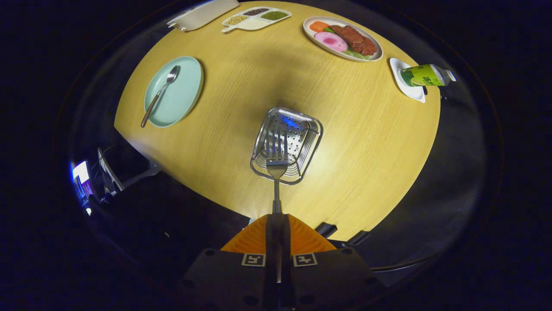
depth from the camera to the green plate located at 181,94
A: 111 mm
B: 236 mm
B

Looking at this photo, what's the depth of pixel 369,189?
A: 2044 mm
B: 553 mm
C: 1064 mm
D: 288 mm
D

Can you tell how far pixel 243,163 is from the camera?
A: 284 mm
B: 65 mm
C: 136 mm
A

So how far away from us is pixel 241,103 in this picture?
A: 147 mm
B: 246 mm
B

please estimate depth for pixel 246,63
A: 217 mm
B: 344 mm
A

